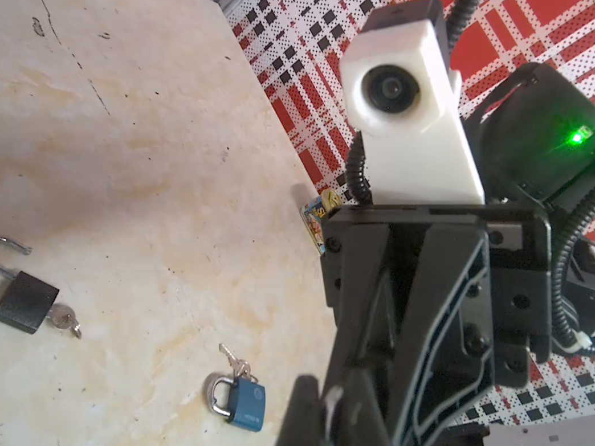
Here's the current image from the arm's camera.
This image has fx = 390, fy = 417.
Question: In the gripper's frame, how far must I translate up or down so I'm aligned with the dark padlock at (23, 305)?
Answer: down 9.8 centimeters

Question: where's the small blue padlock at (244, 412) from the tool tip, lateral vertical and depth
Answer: left 7.5 centimeters / down 24.7 centimeters / forward 16.5 centimeters

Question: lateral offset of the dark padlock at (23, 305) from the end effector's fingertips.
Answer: left 20.2 centimeters

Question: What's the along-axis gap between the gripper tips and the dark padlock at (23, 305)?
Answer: approximately 13.6 centimeters

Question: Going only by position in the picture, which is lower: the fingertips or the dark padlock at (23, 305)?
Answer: the fingertips

